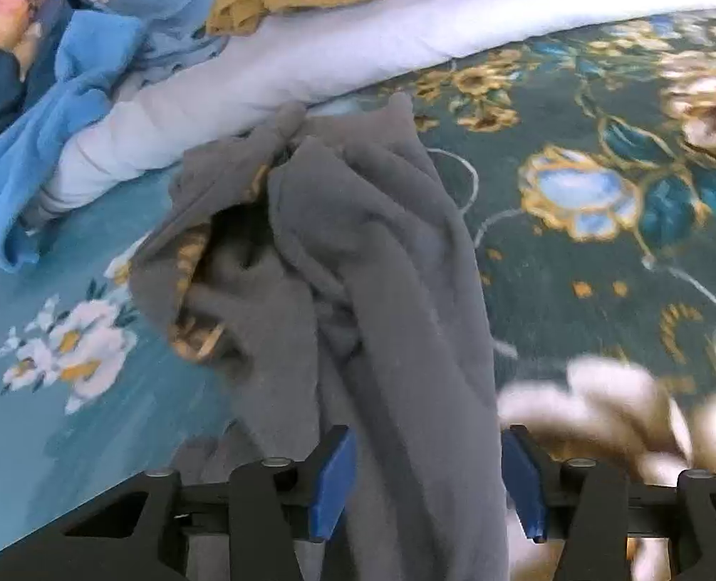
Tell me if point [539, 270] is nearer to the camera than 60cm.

Yes

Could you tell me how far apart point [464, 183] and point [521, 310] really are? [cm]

About 10.8cm

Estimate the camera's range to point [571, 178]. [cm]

About 31.5cm

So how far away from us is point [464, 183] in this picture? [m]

About 0.342m

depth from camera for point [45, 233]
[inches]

About 20.1in

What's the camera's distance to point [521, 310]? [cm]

About 27.2cm

